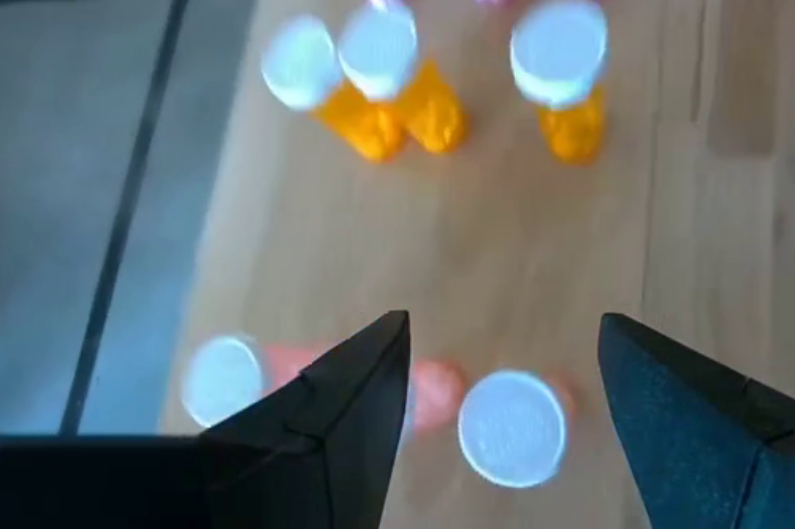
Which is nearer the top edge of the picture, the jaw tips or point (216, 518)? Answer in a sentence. The jaw tips are closer to the top edge than point (216, 518).
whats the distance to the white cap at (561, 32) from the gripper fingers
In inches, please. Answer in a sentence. The white cap at (561, 32) is located 3.3 inches from the end effector's fingertips.
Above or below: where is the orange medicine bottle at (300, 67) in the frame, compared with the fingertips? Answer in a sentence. The orange medicine bottle at (300, 67) appears above the fingertips in the frame.
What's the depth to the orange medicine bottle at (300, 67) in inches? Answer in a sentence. Judging by eye, the orange medicine bottle at (300, 67) is 6.4 inches from the camera.
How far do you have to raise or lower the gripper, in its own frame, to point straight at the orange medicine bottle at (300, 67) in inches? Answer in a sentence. In the eye-in-hand camera, the up/down gap between the gripper's aim and the orange medicine bottle at (300, 67) is 2.1 inches up.
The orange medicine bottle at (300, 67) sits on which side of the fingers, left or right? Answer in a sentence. Relative to my fingers, the orange medicine bottle at (300, 67) is on my left.
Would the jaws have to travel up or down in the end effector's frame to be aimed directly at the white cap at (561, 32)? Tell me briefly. Go up.
